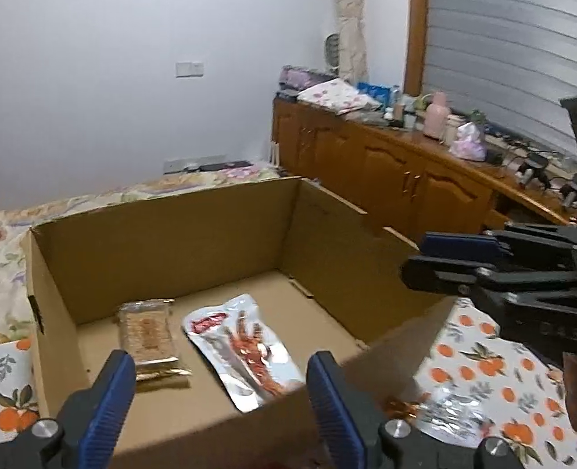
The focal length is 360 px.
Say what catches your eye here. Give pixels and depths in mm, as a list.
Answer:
- brownish cracker pack (151, 339): 303 mm
- wooden cabinet (394, 176): 1646 mm
- cardboard box (168, 240): 351 mm
- orange-print sheet (511, 390): 322 mm

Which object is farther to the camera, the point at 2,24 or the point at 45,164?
the point at 45,164

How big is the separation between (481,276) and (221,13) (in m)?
2.198

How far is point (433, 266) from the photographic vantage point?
0.603 ft

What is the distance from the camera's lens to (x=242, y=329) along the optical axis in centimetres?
34.1

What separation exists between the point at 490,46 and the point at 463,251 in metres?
1.852

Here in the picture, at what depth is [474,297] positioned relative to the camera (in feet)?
0.520

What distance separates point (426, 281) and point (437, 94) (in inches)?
68.56

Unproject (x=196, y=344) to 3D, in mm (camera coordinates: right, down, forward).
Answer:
(-87, 106, 324)

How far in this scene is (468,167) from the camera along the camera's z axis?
1.318 m

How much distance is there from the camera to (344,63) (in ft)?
6.585

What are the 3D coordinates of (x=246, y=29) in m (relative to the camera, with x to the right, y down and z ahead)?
(-0.204, -1.290, 1.966)

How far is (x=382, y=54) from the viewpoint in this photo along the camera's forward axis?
6.427ft

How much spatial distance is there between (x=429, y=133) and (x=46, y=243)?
1.794 metres

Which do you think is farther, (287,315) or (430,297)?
(287,315)

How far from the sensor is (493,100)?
1530 mm

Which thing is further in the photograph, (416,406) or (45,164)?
(45,164)

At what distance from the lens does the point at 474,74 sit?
5.158ft
